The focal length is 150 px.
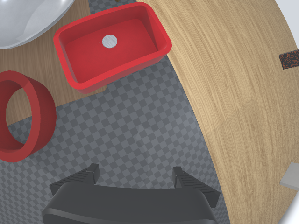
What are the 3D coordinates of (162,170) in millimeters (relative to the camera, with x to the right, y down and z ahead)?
(18, 84, 198)

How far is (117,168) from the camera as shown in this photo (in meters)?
0.181

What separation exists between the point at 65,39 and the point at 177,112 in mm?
178

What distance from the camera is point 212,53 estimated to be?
1.170 m

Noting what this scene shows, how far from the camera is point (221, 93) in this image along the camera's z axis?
1.189m

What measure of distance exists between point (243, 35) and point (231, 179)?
64.43 inches

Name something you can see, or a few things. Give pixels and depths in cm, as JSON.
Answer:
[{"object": "coin", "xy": [109, 41], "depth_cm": 17.1}, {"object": "bowl", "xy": [28, 19], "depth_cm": 13.5}, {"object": "tray", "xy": [98, 59], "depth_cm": 17.0}]

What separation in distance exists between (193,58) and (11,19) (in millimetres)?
1179

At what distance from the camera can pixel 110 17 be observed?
0.153 metres

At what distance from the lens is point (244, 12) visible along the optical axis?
1382 millimetres

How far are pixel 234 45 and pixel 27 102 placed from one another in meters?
1.692

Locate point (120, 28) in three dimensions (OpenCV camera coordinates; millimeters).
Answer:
(-40, -115, 177)

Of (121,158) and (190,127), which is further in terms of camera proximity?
(190,127)

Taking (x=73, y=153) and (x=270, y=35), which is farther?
(x=270, y=35)

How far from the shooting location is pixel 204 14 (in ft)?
3.826

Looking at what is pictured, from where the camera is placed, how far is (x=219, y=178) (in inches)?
47.09

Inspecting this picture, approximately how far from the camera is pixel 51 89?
0.155m
